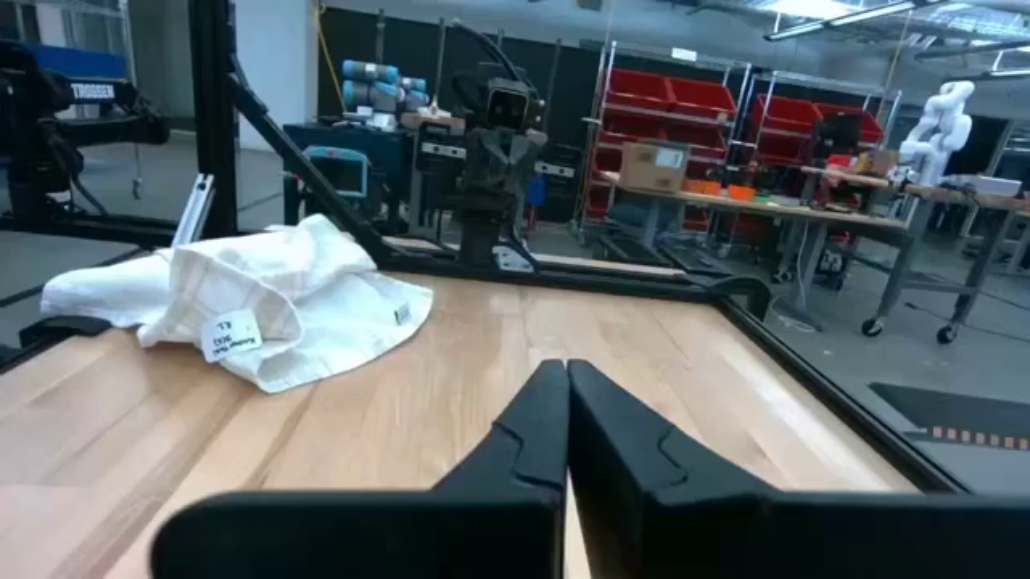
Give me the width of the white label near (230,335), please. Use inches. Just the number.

1.9

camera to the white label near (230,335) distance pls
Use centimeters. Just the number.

43.7

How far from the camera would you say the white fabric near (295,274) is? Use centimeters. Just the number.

51.1

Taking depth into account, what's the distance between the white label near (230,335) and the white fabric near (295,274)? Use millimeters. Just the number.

94

